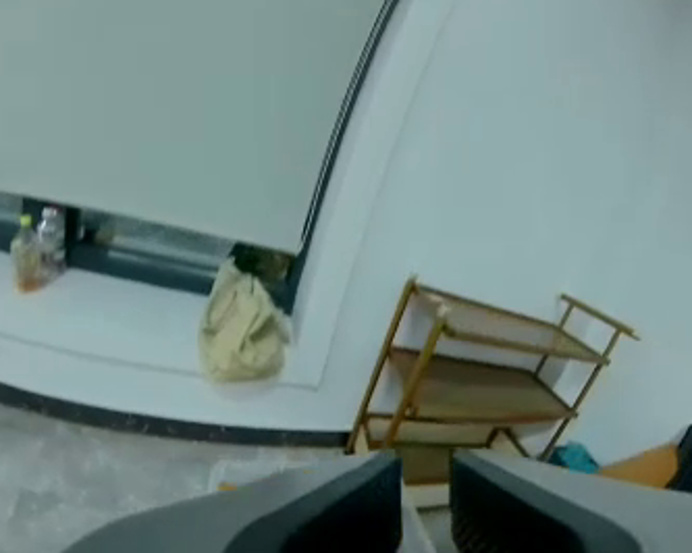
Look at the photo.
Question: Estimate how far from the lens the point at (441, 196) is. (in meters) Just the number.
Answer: 0.823

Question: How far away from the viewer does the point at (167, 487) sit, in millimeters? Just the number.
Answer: 786

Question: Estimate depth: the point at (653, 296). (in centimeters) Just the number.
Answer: 75.9

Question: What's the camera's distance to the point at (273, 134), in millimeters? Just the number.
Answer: 866

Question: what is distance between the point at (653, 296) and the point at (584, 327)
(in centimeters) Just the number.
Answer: 29.3

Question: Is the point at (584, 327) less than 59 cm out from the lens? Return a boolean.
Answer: False

